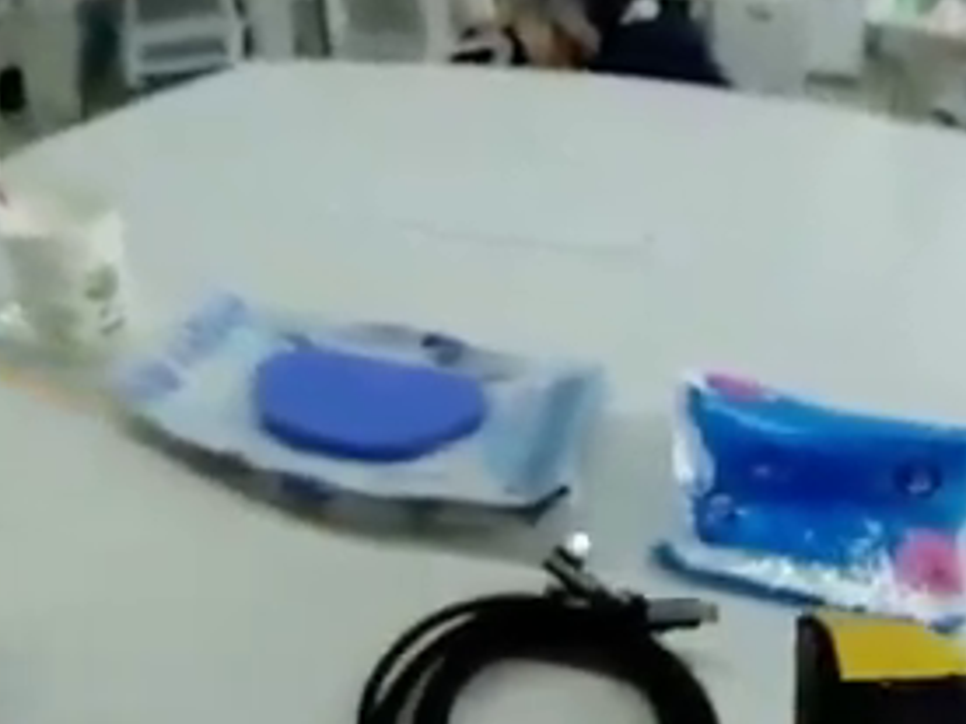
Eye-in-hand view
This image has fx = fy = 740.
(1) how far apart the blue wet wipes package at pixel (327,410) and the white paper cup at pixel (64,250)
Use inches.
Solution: 6.2 in
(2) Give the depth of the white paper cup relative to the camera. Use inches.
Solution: 13.9 in
